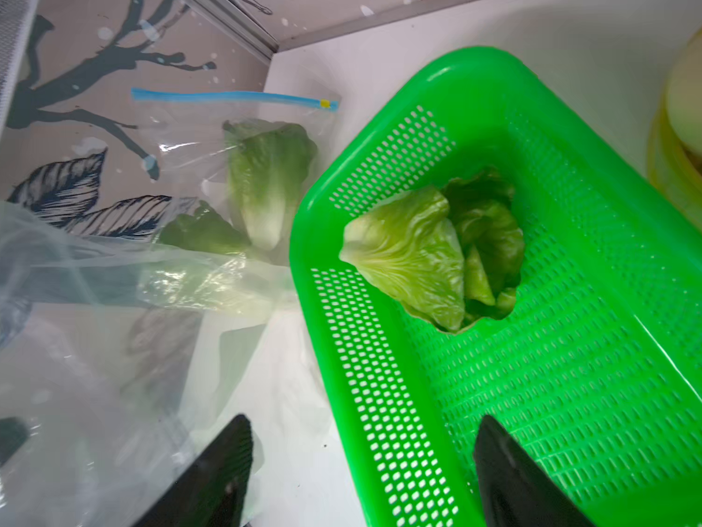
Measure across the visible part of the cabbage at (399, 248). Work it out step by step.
Real size ≈ 9.7 cm
Edges: (386, 202), (418, 316)
Apparent size = √((418 - 386)² + (316 - 202)²) = 118 px
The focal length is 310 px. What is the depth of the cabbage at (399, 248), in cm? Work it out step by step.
Distance from the camera = focal length · real size / apparent size = 310 · 9.7 / 118 = 25.5 cm
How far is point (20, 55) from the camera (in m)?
0.36
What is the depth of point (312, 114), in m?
0.47
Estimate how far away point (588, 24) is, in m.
0.29
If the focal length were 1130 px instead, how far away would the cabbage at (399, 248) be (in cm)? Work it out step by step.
Distance from the camera = focal length · real size / apparent size = 1130 · 9.7 / 118 = 92.9 cm
